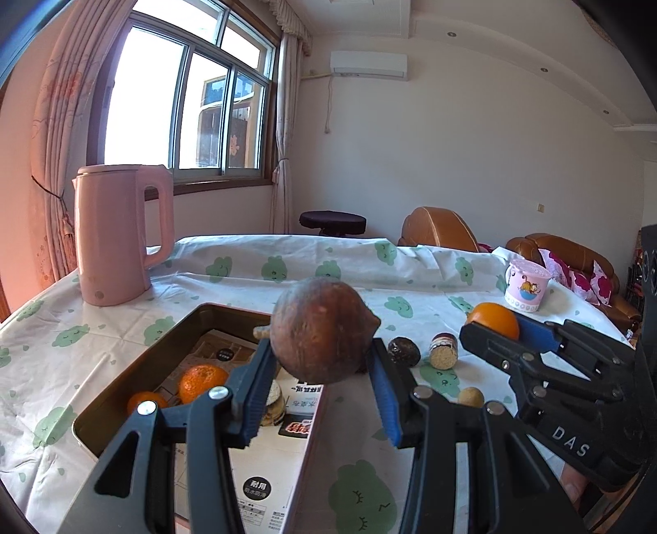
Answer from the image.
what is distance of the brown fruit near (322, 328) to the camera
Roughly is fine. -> Roughly 9 cm from the viewpoint.
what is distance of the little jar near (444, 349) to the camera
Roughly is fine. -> Roughly 24 cm from the viewpoint.
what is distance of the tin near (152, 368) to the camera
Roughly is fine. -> Roughly 17 cm from the viewpoint.
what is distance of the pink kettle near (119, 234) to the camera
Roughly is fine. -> Roughly 28 cm from the viewpoint.
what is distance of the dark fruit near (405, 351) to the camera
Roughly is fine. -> Roughly 24 cm from the viewpoint.
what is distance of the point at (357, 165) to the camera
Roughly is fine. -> Roughly 234 cm from the viewpoint.
